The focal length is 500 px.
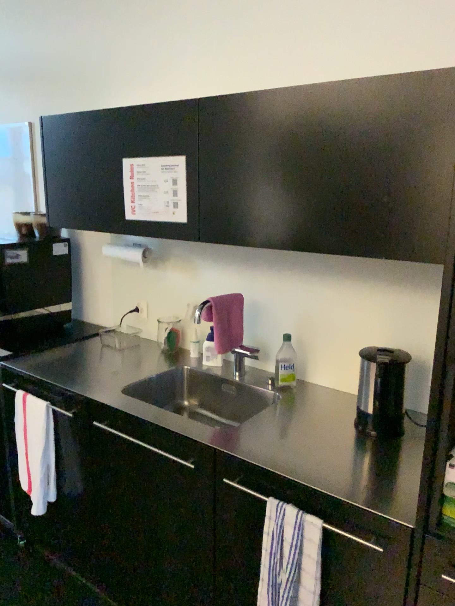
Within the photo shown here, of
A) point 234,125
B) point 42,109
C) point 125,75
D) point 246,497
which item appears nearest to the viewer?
point 246,497

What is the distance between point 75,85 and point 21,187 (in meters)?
0.69

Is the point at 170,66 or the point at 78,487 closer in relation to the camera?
the point at 78,487

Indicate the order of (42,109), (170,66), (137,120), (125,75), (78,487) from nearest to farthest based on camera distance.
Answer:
(137,120)
(78,487)
(170,66)
(125,75)
(42,109)

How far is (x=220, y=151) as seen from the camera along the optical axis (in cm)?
155

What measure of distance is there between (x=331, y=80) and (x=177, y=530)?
4.92 ft

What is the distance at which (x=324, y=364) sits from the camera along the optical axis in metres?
1.85

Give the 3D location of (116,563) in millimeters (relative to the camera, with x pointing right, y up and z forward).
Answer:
(-396, -960, 1812)

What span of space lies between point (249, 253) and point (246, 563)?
1.07 m

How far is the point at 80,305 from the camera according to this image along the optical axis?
2.65 meters

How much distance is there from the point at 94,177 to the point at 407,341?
127 centimetres

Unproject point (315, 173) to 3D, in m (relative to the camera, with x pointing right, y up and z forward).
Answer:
(0.24, 0.34, 1.37)

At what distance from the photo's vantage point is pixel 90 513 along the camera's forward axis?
73.0 inches

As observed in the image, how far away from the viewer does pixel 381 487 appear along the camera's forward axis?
125cm

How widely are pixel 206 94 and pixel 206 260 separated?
65 cm

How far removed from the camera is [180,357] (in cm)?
218

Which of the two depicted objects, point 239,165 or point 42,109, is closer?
point 239,165

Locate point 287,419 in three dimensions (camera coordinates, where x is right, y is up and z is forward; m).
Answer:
(0.20, -0.40, 1.65)

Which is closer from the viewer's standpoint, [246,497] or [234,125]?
[246,497]

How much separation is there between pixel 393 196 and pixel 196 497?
1017mm

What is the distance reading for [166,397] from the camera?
2.01 metres

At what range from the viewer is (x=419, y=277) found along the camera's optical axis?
159cm

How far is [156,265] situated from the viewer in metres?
2.30
